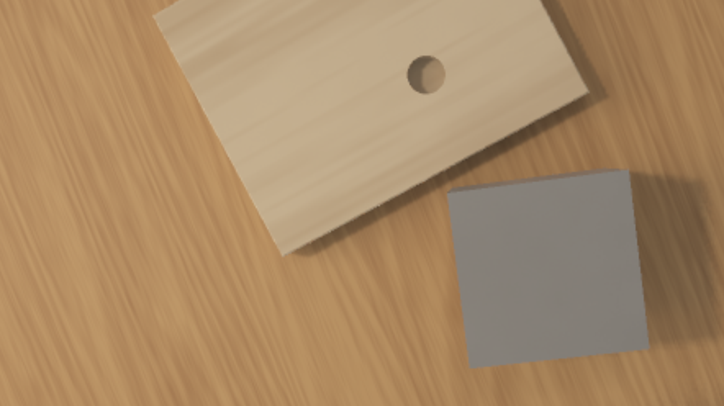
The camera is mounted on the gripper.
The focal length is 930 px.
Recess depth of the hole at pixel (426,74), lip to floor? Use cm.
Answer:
0.7
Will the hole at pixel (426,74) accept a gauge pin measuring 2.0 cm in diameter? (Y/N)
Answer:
N.
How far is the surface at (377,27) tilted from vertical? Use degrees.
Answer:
90
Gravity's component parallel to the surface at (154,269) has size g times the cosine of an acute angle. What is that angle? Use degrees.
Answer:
90
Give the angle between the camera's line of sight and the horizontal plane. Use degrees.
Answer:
83
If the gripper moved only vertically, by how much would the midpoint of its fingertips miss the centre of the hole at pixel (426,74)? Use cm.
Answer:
8.1
